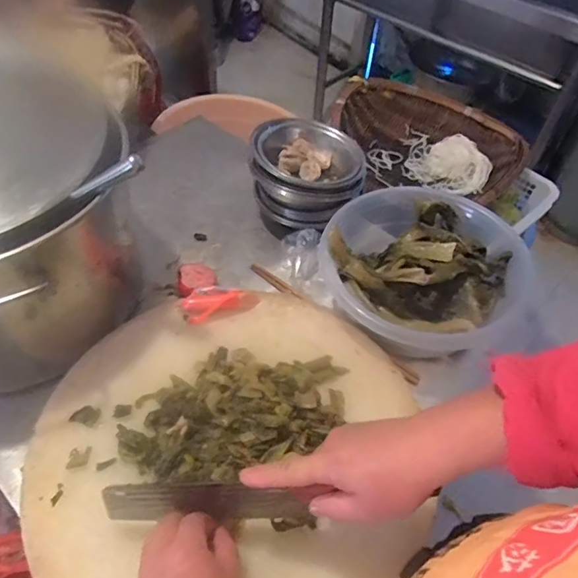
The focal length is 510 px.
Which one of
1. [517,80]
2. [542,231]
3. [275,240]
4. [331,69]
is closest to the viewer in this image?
[275,240]

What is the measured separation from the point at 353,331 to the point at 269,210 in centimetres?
23.3

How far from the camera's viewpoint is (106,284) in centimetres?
62.3

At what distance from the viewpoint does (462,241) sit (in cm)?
69.5

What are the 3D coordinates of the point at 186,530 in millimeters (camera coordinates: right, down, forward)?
(-81, 192, 401)

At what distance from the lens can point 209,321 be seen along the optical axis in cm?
62.5

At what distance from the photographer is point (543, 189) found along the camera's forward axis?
106.3cm

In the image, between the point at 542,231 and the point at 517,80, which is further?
the point at 542,231

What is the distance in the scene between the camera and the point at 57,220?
0.491 m

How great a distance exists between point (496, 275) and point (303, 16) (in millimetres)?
2362

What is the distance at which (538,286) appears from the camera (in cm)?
162.9

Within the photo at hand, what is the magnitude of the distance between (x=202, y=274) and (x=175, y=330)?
9.3 cm

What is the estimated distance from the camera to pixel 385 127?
43.56 inches

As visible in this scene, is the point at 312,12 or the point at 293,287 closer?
the point at 293,287

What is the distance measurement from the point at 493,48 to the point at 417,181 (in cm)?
89.1

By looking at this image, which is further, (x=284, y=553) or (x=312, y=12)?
(x=312, y=12)

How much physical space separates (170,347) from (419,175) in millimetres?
673

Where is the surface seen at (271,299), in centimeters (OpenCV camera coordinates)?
(-2.2, 1.4, 65.0)

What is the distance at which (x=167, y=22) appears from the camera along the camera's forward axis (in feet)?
5.504

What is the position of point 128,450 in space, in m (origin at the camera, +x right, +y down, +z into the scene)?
(-0.161, 0.163, 0.509)

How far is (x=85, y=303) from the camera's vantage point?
60.7 centimetres

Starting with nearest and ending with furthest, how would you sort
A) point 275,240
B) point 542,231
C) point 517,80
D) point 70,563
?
point 70,563, point 275,240, point 517,80, point 542,231

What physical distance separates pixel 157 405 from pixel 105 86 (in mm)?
678
